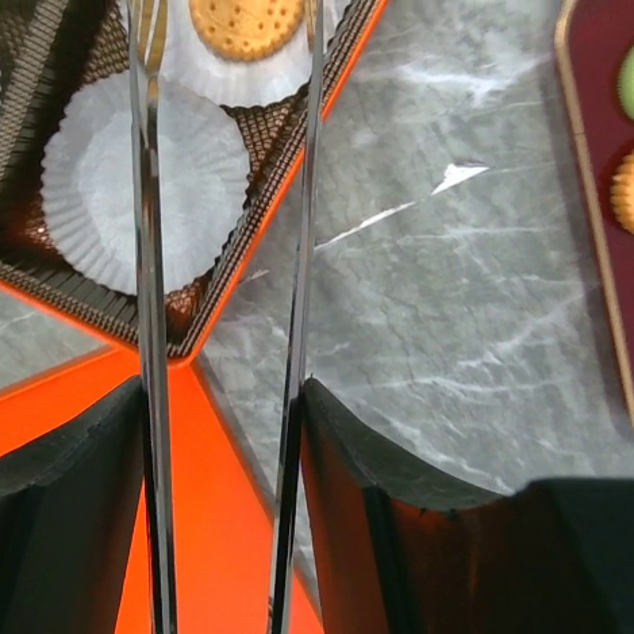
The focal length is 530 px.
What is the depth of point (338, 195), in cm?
25.6
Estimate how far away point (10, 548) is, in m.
0.062
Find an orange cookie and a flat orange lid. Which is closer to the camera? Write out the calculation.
Orange cookie: pixel (245, 25), depth ≈ 22.1 cm
Flat orange lid: pixel (204, 541), depth ≈ 31.7 cm
Depths: 22.1 < 31.7
Answer: orange cookie
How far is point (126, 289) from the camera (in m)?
0.255
